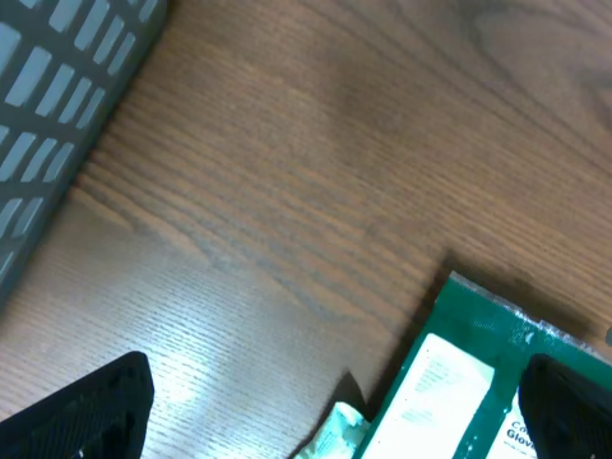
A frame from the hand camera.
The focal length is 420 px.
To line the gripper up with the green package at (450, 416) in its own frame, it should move 8 centimetres right and 16 centimetres down.
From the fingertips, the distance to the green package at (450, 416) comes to 22 centimetres.
